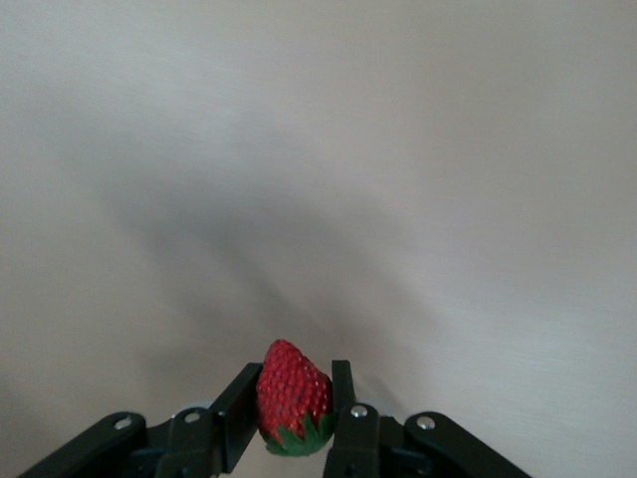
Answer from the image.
Tell which is farther away: point 337,381 or point 485,293. Reply in plain English. Point 485,293 is deeper.
Find the distance between point 432,41 and the camera. No need to be exact. Reply in plain English. Depth: 188 mm.
Is a dark-red strawberry visible? (yes/no) yes
